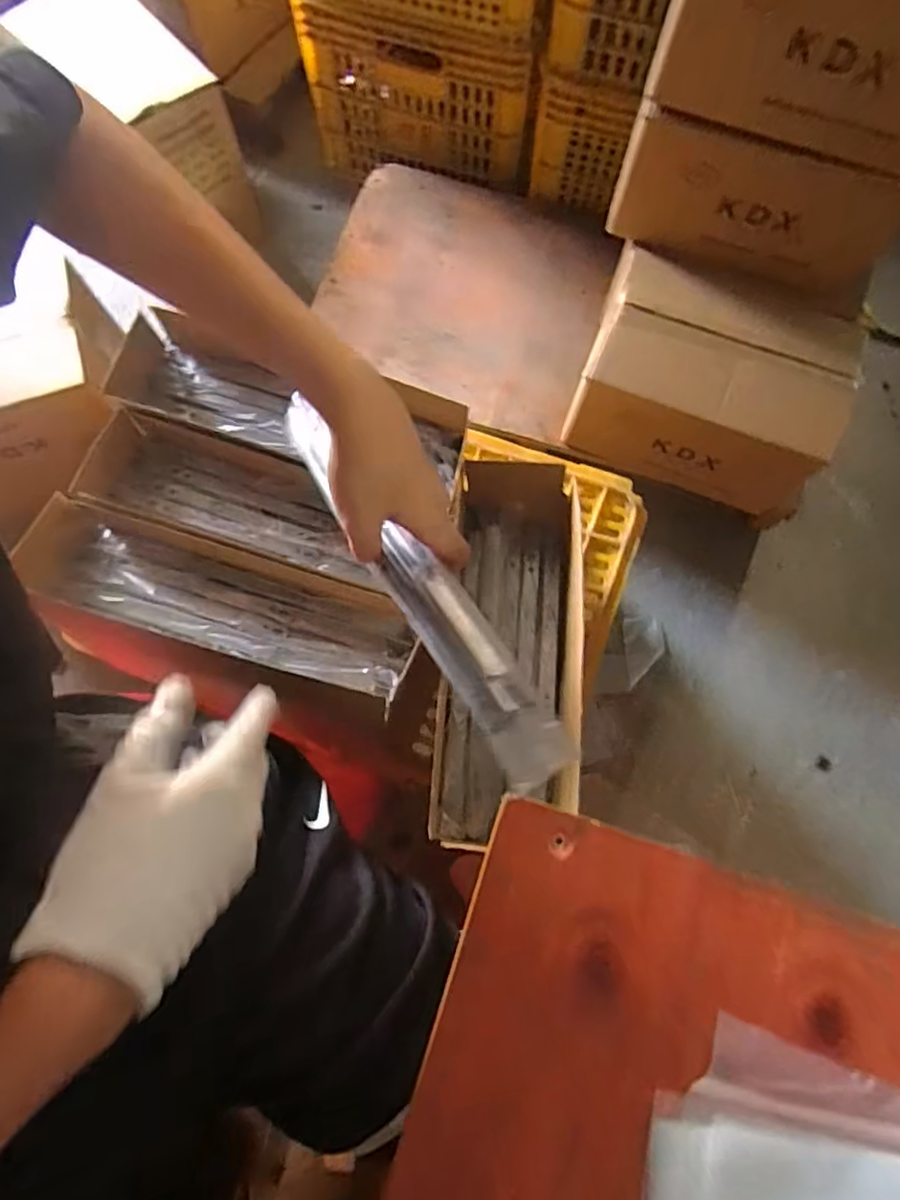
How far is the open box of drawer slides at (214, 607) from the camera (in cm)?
50.8
